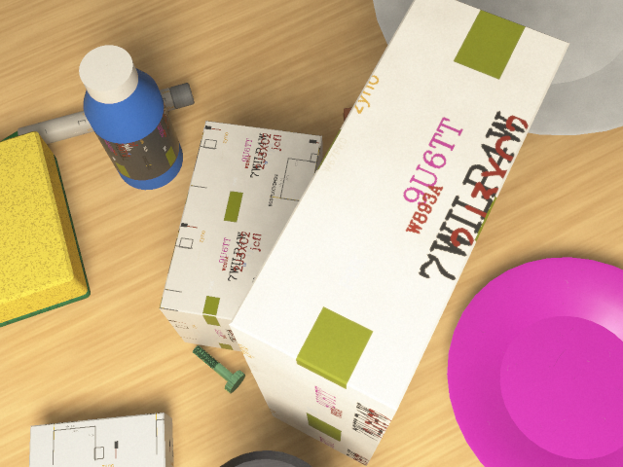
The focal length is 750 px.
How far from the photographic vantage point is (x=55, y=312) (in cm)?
47.5

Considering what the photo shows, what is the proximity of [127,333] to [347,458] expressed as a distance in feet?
0.511

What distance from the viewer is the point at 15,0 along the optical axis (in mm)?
568

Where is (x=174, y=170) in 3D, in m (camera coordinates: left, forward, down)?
(0.092, 0.502, -0.042)

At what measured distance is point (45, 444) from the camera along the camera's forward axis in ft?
1.374

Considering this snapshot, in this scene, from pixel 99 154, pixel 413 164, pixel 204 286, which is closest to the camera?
pixel 413 164

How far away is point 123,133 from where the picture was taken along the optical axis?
43.5cm

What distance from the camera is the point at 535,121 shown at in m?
0.496

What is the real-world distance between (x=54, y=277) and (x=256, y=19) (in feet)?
0.798

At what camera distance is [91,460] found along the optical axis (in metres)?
0.415

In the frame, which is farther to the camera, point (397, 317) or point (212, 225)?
point (212, 225)

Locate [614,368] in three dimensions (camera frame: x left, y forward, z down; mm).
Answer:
(-179, 451, 80)

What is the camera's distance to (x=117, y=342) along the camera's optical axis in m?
0.467

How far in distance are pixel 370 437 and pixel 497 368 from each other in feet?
0.508

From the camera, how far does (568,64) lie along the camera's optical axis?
52.9cm

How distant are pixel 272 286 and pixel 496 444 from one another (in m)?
0.231

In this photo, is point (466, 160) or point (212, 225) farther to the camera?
point (212, 225)
